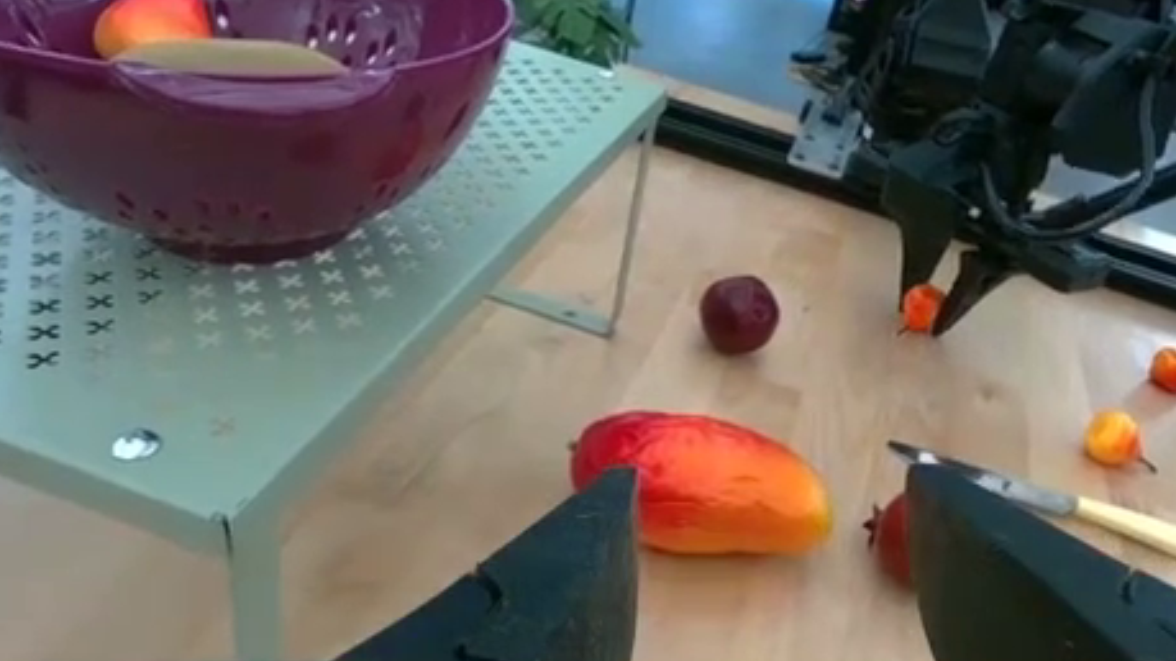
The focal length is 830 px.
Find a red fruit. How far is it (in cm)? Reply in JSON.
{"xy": [739, 301], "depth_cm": 48.5}
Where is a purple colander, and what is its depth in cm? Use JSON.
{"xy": [236, 165], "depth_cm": 17.8}
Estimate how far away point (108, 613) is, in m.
0.29
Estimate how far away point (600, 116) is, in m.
0.37
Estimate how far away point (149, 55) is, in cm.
19.8
